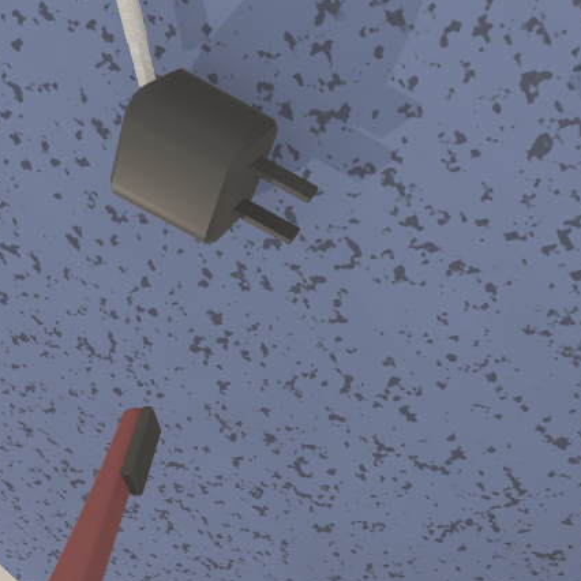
Operator: Is the charger to the gripper's left or to its right?
Robot: Left
Operator: Is the spot at <539, 494> to the gripper's left or to its right?
Robot: Right
Operator: How far is the charger from where the picture was taken?
Robot: Approx. 13.6 centimetres
Operator: Tell me the along-axis distance from the gripper's tips to the spot at <539, 494>.
Robot: Approx. 2.0 centimetres
